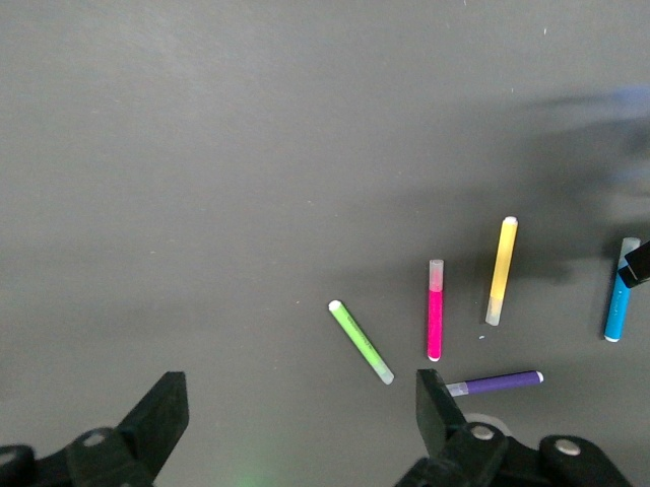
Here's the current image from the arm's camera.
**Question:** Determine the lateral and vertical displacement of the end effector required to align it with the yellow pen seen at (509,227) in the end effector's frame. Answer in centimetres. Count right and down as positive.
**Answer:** 20.9, -6.1

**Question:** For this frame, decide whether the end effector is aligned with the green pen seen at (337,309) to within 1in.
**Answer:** no

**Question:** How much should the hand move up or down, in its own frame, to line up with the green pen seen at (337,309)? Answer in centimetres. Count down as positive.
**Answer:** 3.6

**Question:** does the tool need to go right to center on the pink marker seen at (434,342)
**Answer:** yes

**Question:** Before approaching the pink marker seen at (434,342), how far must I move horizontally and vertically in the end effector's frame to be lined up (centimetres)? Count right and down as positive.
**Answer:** 13.9, 8.1

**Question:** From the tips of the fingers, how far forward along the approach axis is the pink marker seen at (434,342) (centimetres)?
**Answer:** 31.0

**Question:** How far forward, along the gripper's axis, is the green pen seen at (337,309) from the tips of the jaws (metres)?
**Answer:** 0.295

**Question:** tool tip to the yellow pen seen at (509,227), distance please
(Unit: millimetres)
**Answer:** 348

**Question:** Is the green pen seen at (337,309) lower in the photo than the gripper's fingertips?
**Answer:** no

